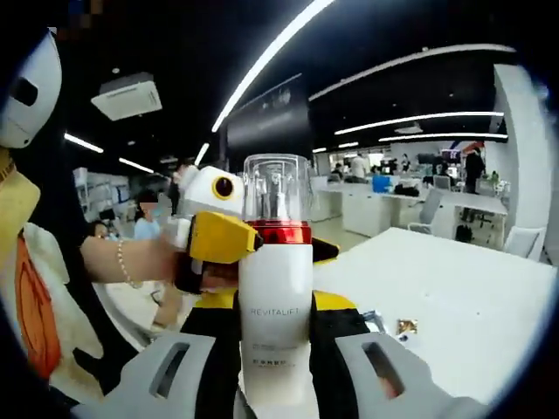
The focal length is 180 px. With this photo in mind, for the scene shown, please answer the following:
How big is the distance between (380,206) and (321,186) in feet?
5.41

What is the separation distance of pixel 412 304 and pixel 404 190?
7.737ft

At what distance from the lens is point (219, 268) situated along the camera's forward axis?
0.589ft

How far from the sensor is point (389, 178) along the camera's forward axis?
7.873ft

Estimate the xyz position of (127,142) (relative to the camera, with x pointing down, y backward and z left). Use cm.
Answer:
(-177.0, -338.2, 382.2)

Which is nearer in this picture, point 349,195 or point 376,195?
point 376,195

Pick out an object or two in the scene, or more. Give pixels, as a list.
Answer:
- clear cap (277,186)
- white table (472,297)

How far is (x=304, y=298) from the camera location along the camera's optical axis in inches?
3.35

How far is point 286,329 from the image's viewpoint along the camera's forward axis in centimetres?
8.0

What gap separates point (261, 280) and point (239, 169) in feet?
3.00

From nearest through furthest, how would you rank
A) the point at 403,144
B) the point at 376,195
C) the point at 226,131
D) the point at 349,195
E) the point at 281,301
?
the point at 281,301 < the point at 226,131 < the point at 376,195 < the point at 349,195 < the point at 403,144

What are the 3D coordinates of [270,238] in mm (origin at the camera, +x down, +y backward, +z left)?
(13, -87, 3)

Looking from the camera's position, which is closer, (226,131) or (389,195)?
(226,131)

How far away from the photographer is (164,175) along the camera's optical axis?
14.421 feet

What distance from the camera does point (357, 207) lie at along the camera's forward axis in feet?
9.23

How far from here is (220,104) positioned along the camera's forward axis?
2953 millimetres

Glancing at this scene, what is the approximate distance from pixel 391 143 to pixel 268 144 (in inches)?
212.01

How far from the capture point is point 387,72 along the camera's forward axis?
6.443 ft
